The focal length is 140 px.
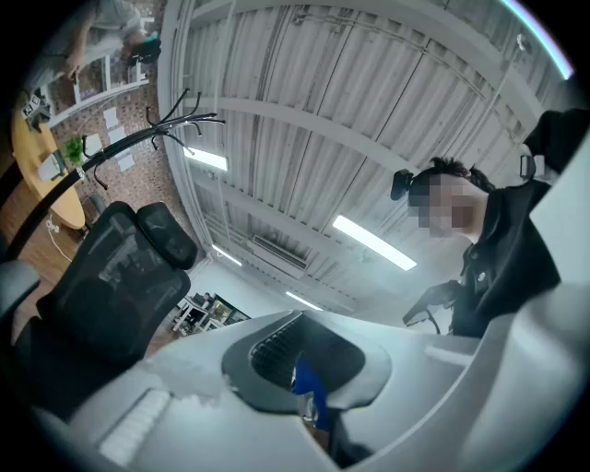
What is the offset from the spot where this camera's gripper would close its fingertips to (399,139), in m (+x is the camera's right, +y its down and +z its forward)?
(1.077, -1.131, 1.012)

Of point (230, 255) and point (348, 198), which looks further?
point (230, 255)

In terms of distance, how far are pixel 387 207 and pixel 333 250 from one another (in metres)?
1.11

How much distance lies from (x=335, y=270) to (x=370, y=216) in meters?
1.57

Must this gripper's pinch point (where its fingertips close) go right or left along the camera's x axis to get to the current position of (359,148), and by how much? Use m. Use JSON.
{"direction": "right", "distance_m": 0.616}

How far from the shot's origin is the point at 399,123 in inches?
39.97

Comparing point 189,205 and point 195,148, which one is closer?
point 195,148

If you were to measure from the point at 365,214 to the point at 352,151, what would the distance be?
0.90 m

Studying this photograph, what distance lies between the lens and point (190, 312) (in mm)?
2681

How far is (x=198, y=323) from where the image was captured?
8.865ft

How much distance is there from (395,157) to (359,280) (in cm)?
256.1

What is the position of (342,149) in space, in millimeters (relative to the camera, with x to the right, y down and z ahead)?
(522, -1085, 1484)

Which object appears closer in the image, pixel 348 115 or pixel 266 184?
pixel 348 115

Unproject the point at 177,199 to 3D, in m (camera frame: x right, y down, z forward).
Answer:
(-3.001, -0.966, 2.706)

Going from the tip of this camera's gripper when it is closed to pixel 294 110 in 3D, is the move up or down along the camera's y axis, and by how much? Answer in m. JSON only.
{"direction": "up", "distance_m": 1.467}

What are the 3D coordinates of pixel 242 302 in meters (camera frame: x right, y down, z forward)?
(-1.670, 1.897, 3.725)

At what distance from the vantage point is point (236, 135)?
1.82m

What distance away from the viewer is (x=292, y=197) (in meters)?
2.26

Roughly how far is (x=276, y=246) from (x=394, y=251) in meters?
2.26

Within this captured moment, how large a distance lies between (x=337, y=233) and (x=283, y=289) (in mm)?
2631

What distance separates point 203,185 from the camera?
2.51 meters

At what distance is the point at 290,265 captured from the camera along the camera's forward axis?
2985 mm

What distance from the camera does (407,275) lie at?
2155mm

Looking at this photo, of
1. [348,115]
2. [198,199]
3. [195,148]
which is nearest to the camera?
[348,115]

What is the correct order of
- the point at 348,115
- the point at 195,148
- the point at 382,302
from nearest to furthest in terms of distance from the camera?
the point at 348,115 < the point at 195,148 < the point at 382,302

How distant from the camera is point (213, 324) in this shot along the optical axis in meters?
2.32

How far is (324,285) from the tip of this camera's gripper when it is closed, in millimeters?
3744
